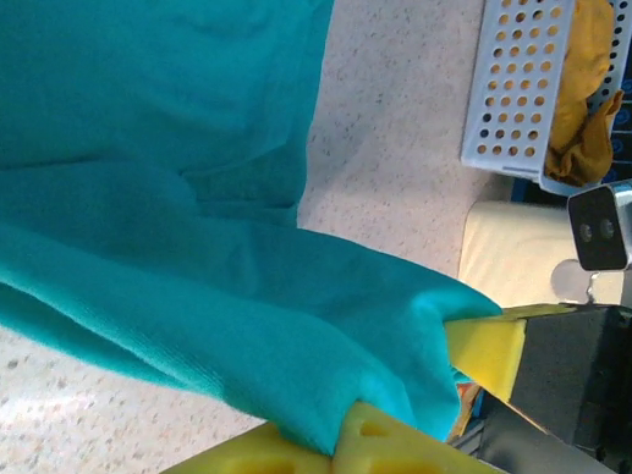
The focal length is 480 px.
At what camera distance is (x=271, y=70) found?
27.1cm

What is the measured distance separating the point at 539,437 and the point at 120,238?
635mm

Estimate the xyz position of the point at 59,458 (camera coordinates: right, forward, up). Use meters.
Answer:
(-0.121, 0.220, -0.105)

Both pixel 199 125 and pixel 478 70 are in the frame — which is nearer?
pixel 199 125

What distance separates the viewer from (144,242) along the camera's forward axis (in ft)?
0.662

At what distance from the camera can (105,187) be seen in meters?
0.195

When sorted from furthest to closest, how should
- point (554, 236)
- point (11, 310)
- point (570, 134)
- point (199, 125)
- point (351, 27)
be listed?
point (570, 134) > point (554, 236) > point (351, 27) > point (199, 125) > point (11, 310)

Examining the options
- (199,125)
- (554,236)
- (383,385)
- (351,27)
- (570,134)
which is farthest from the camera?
(570,134)

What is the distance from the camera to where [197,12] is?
231mm

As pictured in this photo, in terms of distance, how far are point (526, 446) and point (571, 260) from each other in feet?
1.120

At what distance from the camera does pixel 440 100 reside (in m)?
0.424

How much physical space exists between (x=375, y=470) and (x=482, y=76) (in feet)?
1.477

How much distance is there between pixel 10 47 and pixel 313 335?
163 millimetres

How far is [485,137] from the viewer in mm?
447

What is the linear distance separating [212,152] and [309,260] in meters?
0.076

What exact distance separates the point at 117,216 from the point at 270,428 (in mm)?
145

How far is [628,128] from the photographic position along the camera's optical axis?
57.8 cm

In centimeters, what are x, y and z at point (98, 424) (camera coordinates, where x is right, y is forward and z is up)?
(-10.8, 23.2, -9.3)

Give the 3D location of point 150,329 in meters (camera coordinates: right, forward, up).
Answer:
(-0.029, 0.085, -0.017)

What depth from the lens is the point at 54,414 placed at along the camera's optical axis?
21.5cm

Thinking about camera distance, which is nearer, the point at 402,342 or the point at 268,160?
the point at 402,342

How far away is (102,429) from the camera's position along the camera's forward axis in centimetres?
23.4
